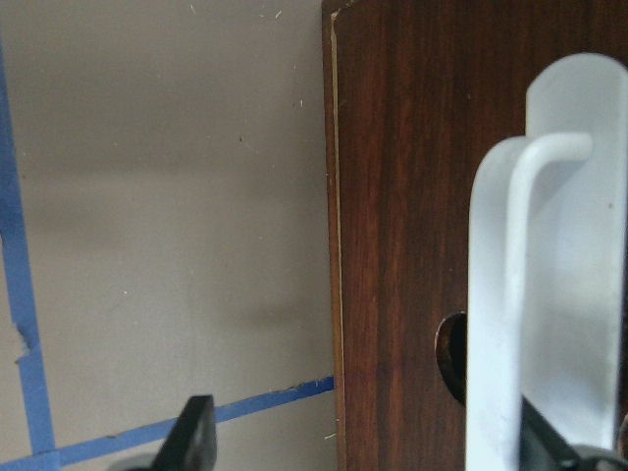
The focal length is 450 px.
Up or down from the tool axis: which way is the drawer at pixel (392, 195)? Move up.
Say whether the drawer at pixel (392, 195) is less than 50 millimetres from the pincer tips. No
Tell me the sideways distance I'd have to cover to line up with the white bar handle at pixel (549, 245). Roughly 5.7 centimetres right.
